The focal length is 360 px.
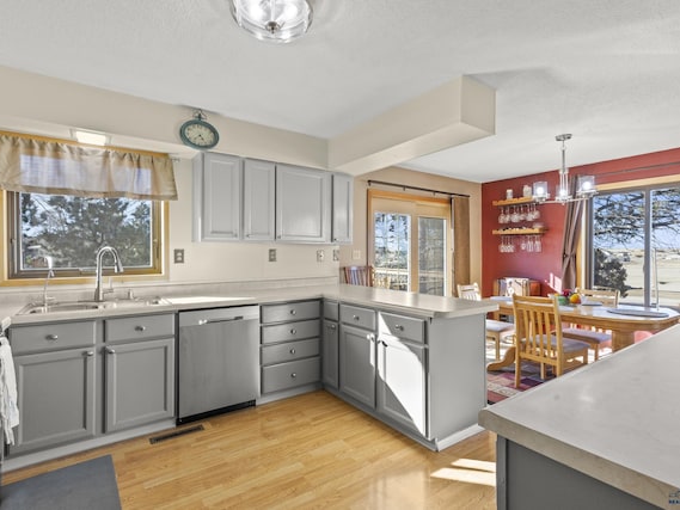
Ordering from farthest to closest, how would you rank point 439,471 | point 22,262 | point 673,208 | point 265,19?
point 673,208
point 22,262
point 439,471
point 265,19

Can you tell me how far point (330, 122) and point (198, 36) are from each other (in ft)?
4.80

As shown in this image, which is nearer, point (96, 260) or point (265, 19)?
point (265, 19)

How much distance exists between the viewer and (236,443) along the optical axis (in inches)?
90.6

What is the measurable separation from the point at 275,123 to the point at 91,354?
7.59ft

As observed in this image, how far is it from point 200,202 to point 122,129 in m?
0.75

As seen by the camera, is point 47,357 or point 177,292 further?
point 177,292

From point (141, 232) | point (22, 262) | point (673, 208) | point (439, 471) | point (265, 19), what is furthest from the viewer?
point (673, 208)

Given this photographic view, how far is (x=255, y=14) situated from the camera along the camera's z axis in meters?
1.72

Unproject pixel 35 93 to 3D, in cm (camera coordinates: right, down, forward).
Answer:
(-198, -105, 227)

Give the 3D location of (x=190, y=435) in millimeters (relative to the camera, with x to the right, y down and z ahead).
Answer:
(-1009, 1215, 2393)

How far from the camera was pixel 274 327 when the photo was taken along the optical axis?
291 cm

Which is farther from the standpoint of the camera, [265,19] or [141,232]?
[141,232]

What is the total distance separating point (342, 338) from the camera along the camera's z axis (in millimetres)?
2921

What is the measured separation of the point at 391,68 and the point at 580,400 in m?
2.15

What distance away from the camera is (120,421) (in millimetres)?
2254

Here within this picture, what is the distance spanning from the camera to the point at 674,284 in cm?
437

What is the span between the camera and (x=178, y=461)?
6.89ft

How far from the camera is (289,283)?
3690mm

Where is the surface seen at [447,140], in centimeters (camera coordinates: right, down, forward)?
(82, -88, 280)

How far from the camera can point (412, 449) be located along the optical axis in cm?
230

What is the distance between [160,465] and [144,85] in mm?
2473

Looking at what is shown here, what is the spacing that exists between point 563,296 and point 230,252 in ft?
10.8
